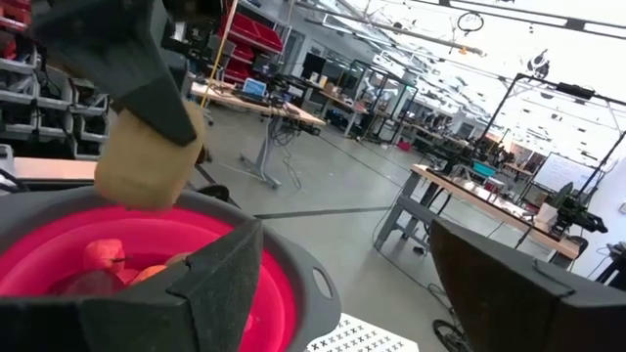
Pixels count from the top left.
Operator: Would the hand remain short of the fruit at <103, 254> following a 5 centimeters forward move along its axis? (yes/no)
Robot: yes
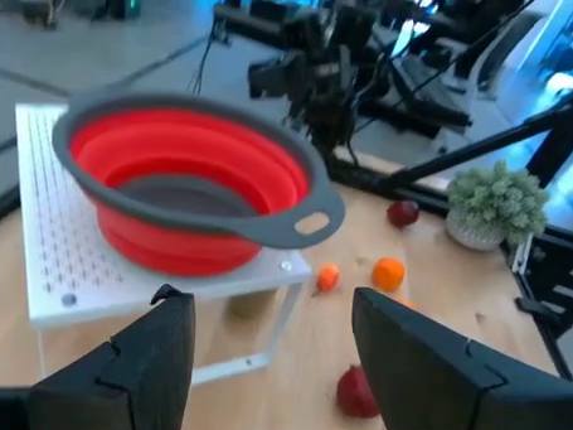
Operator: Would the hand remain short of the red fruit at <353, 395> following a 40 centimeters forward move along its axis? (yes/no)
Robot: no
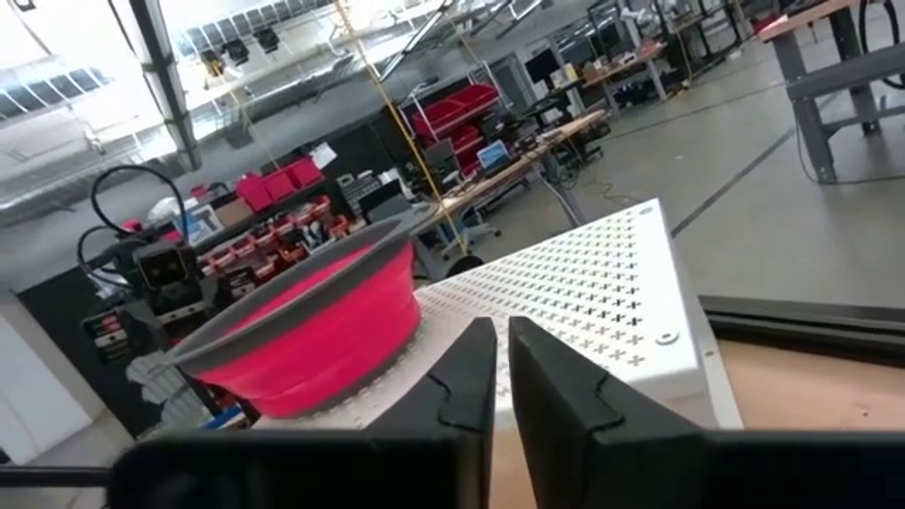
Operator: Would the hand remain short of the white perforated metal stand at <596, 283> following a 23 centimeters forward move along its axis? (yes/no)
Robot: no
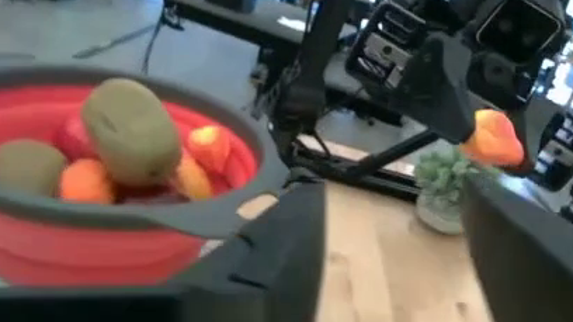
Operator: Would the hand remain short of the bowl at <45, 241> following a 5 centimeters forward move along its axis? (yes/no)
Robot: yes
